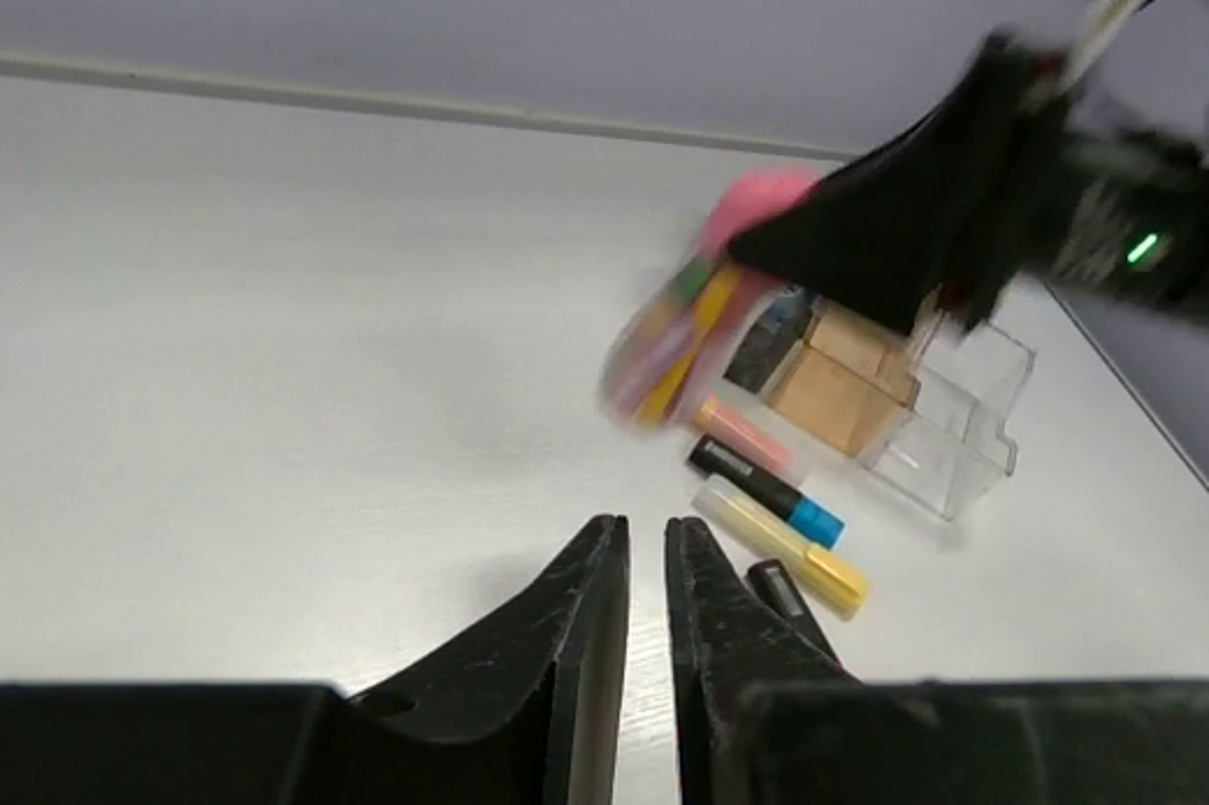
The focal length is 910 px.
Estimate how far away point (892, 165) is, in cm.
29.9
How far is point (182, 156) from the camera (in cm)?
55.8
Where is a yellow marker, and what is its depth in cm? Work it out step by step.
Pixel: (722, 502)
Edges: (704, 488), (863, 602)
Apparent size = sqrt((863 - 704)**2 + (602 - 488)**2) = 196 px
Physical size ~ 11.4 cm
Depth = focal length * physical size / apparent size = 910 * 11.4 / 196 = 52.9 cm
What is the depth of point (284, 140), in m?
0.604
